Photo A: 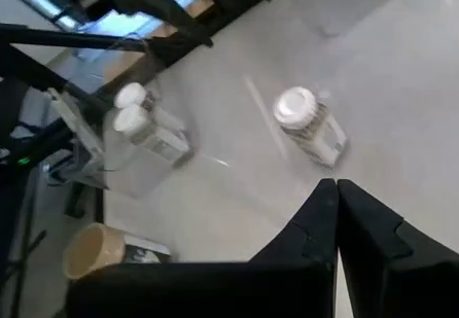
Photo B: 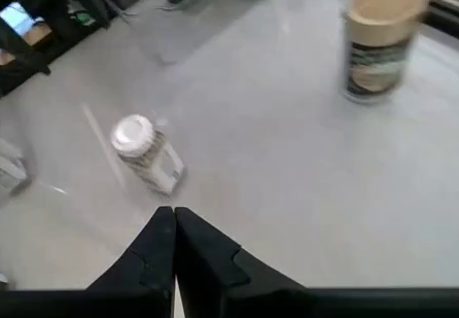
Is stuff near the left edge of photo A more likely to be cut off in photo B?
yes
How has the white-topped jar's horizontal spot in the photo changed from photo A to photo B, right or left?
left
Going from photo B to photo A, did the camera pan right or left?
left
